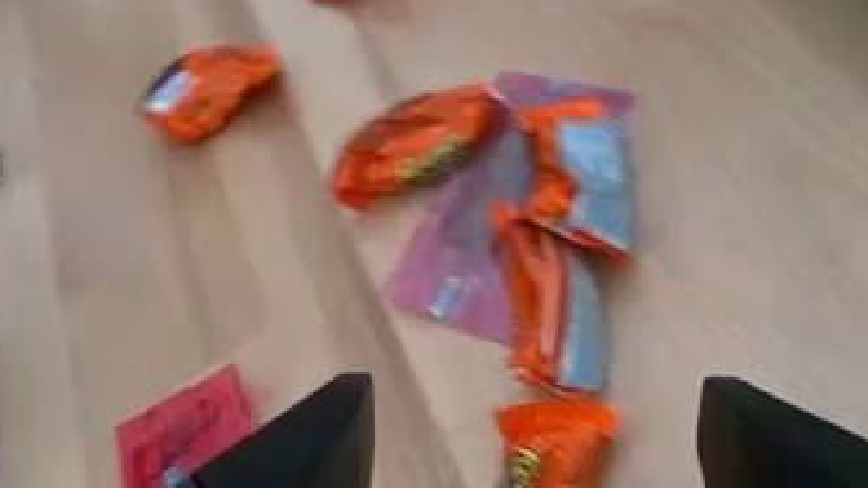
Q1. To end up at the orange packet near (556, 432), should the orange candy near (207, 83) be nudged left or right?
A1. right

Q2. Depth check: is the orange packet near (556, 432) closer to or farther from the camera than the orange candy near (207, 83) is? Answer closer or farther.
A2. closer

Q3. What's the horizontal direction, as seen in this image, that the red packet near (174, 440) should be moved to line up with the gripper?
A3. right

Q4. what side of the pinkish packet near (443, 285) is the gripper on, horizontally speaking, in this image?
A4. right

